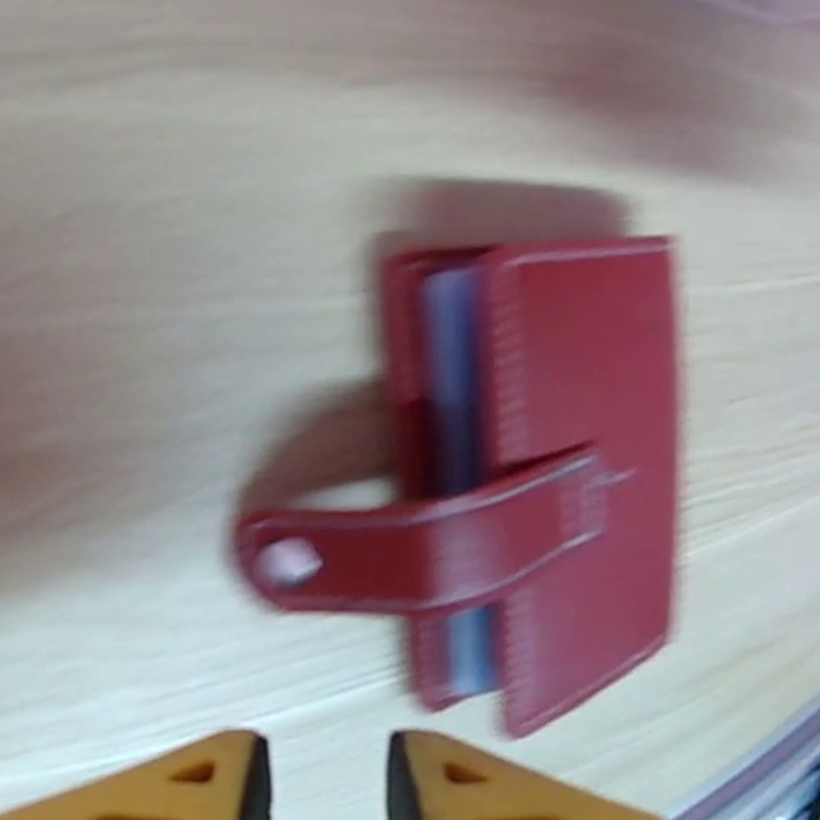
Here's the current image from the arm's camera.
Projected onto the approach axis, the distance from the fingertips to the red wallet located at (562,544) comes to 59 mm.
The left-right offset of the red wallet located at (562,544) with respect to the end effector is 49 mm right.
